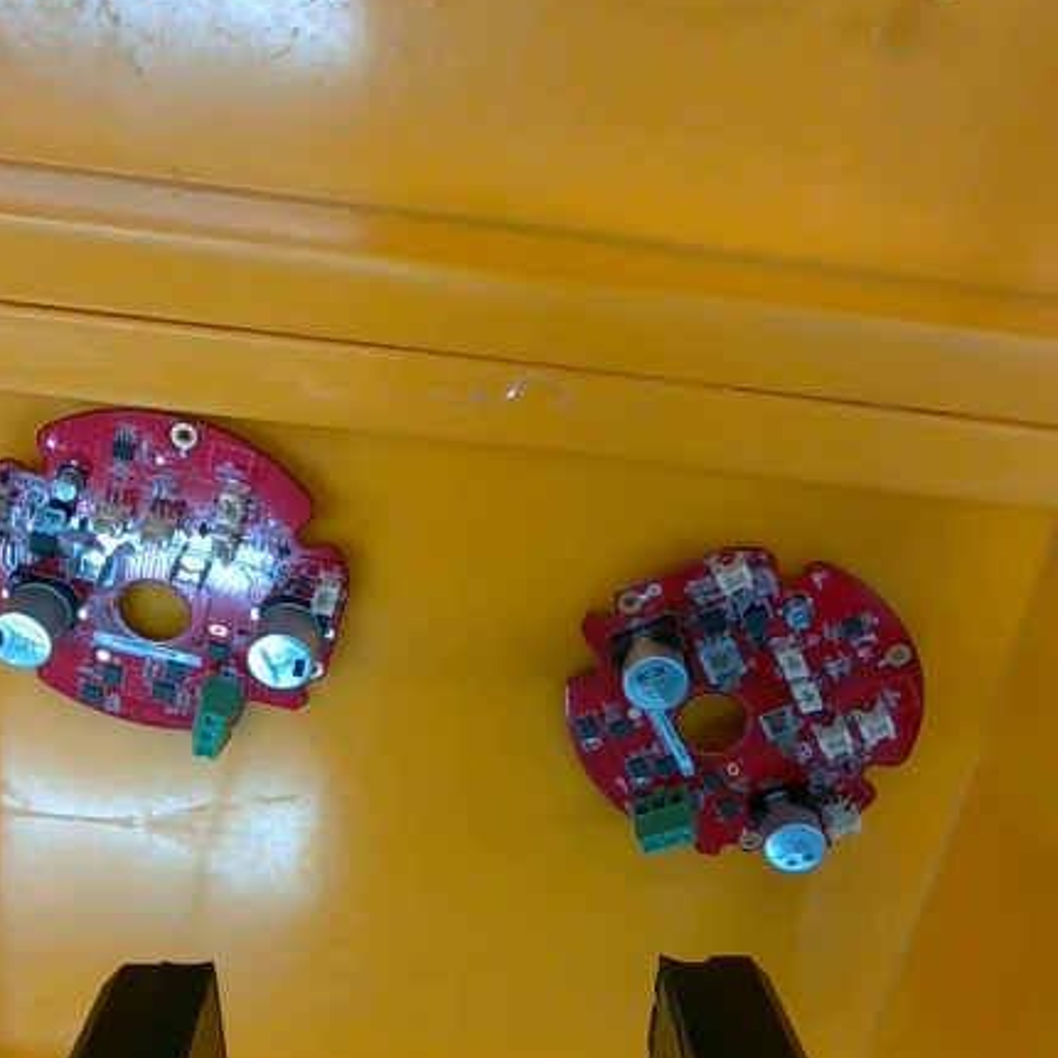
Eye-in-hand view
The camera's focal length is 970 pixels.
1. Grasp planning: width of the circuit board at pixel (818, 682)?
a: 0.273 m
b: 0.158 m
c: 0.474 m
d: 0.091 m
d
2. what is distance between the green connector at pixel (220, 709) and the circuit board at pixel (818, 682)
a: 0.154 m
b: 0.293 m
a
